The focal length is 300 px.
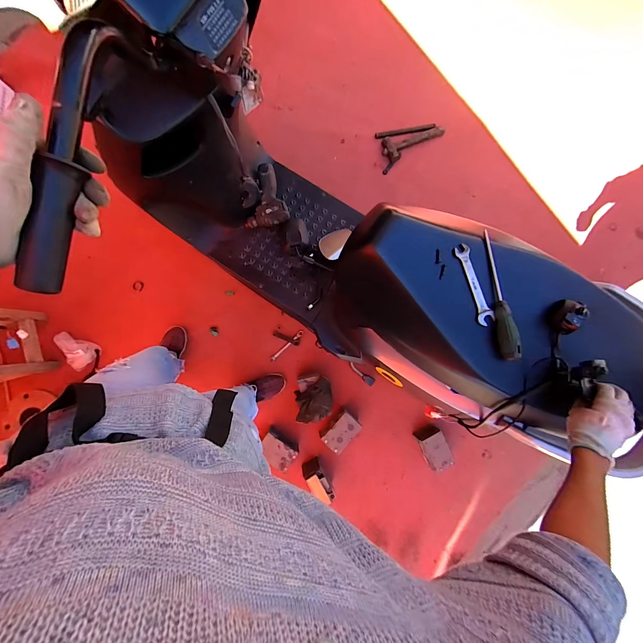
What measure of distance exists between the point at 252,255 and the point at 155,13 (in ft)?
2.117

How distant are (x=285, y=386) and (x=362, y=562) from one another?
1.016m

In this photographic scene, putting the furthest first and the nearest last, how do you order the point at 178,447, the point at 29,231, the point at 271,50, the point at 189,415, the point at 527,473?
the point at 271,50
the point at 527,473
the point at 189,415
the point at 178,447
the point at 29,231

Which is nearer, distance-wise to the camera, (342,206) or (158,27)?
(158,27)

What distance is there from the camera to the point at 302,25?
1.545 m

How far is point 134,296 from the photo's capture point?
1.268 m

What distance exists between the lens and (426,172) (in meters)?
1.495

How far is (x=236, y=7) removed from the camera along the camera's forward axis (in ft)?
1.190

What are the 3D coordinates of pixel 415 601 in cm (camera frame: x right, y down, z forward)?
(7.8, 23.3, 24.5)

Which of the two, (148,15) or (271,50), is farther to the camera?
(271,50)

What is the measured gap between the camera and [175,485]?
20.8cm

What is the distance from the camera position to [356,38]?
154.7 centimetres

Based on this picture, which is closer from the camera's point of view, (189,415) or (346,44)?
(189,415)

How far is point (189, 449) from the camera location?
11.78 inches

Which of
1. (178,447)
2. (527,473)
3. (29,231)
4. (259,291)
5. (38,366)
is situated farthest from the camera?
(527,473)

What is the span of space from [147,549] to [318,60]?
2.058 m

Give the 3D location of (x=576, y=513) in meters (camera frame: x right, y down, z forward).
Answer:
(0.317, 0.238, 0.367)

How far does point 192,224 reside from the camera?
858 mm

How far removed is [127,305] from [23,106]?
1214mm

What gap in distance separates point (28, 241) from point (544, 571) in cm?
55.4

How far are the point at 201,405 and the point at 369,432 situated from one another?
101.9 cm

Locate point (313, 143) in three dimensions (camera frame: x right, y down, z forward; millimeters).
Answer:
(-39, -844, 1399)

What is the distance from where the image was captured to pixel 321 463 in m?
1.225
